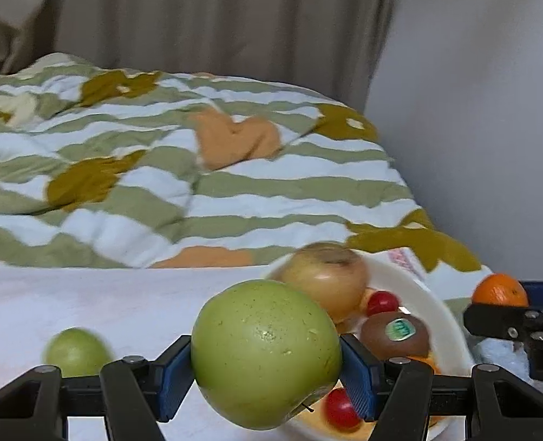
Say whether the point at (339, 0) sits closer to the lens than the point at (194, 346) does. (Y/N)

N.

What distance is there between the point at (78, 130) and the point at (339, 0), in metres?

About 0.966 m, straight-line.

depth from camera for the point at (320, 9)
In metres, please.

1.283 m or so.

